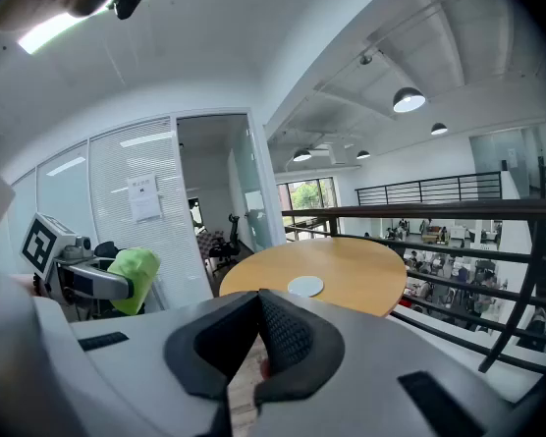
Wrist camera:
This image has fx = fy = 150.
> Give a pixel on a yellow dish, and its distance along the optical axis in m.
I can't answer that: there isn't a yellow dish in the photo.
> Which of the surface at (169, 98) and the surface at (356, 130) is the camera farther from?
the surface at (356, 130)
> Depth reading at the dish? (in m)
0.60 m
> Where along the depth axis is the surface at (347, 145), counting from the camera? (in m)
4.42 m
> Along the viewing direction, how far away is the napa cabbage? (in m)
The camera can't see the napa cabbage from here.
